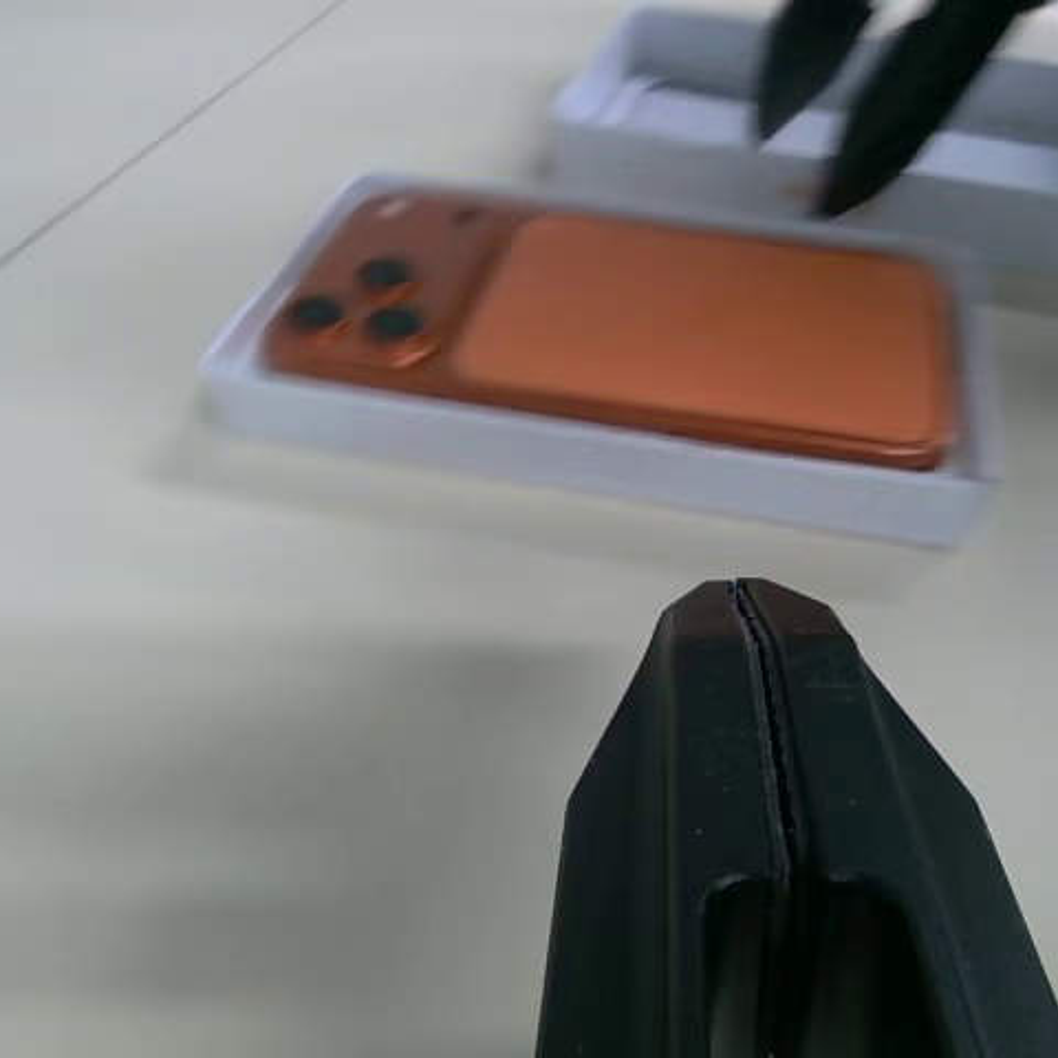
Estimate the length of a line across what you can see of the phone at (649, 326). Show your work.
Real size ≈ 15.8 cm
Opposite edges: (302, 277), (954, 370)
Size in the image = √((954 − 302)² + (370 − 277)²) = 659 px
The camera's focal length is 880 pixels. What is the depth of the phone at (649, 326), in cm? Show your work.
Distance = focal length × real size ÷ size in the image = 880 × 15.8 ÷ 659 = 21.1 cm
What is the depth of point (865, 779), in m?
0.062
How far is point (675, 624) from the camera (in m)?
0.079
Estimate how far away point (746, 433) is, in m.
0.186
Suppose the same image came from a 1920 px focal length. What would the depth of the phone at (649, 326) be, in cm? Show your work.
Distance = focal length × real size ÷ size in the image = 1920 × 15.8 ÷ 659 = 46.0 cm
